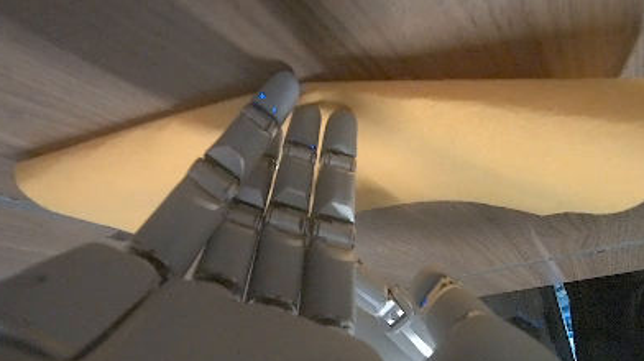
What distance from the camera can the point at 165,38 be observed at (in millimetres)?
103

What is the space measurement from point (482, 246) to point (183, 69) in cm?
22.5

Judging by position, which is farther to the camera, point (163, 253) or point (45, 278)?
point (163, 253)

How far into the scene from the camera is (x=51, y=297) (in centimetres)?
5.7

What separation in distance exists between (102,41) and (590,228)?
11.22 inches

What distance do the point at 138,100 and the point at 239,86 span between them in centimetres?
3.4

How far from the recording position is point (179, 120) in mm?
124

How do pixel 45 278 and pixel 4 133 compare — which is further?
pixel 4 133

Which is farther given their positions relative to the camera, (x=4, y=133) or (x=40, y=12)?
(x=4, y=133)

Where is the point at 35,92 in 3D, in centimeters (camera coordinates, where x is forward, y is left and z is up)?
(11.3, 9.1, 2.6)

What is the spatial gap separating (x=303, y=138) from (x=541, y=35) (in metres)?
0.076

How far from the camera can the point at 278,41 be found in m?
0.109

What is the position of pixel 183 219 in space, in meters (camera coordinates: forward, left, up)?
(0.087, 0.034, -0.009)

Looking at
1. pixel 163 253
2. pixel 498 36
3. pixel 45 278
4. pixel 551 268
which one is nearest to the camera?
pixel 45 278

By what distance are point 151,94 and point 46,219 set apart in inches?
4.29

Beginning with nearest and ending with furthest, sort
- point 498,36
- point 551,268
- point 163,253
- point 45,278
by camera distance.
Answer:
1. point 45,278
2. point 163,253
3. point 498,36
4. point 551,268

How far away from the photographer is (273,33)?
0.106 meters

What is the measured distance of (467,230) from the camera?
233 mm

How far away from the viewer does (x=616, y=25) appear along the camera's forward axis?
0.118 meters

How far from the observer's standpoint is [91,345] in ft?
0.175

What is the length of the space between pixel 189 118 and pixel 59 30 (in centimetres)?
4.1

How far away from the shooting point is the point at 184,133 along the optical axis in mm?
124

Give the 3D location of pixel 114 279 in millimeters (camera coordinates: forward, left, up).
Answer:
(64, 38, -17)
